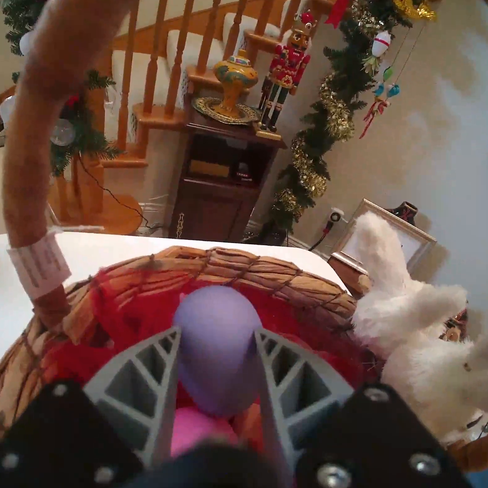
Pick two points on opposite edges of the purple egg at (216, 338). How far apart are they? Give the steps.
True size ≈ 5.2 cm
Edge pixels: (212, 414), (219, 286)
Apparent size = sqrt((219 - 212)^2 + (414 - 286)^2) = 128 px
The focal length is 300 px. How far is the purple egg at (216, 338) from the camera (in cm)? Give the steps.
Depth = focal length * true size / apparent size = 300 * 5.2 / 128 = 12.2 cm
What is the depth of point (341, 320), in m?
0.201
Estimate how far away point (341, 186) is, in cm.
126.0
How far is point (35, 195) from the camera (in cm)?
8.9
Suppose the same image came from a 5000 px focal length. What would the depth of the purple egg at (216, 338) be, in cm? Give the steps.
Depth = focal length * true size / apparent size = 5000 * 5.2 / 128 = 203.1 cm
